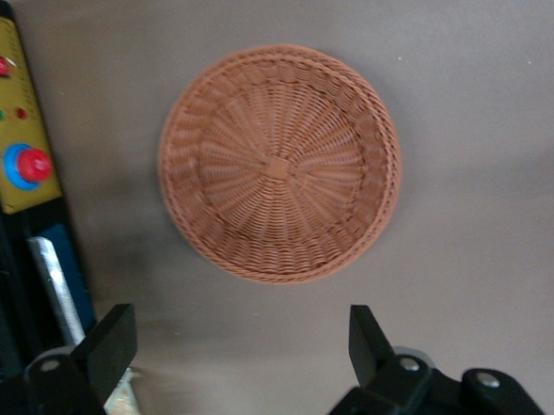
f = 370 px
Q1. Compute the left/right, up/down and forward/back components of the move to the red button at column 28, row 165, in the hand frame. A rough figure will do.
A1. 11 inches left / 2 inches up / 12 inches forward

